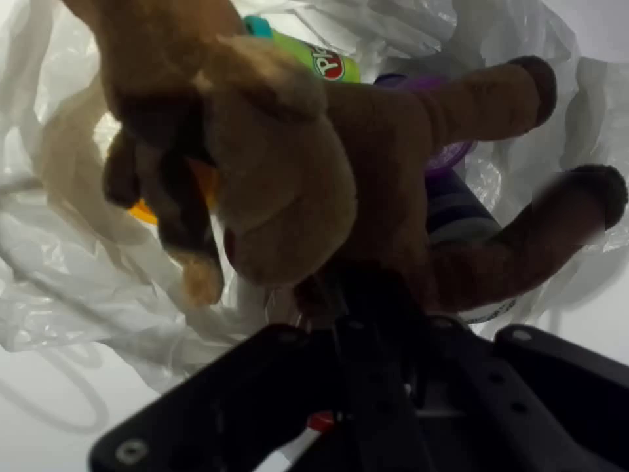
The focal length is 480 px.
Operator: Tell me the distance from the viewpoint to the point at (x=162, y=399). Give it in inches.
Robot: 3.8 inches
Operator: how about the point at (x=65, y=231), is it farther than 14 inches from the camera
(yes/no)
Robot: no
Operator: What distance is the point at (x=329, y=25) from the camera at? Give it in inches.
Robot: 9.5 inches
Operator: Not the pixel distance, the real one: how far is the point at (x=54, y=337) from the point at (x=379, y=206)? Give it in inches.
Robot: 6.1 inches
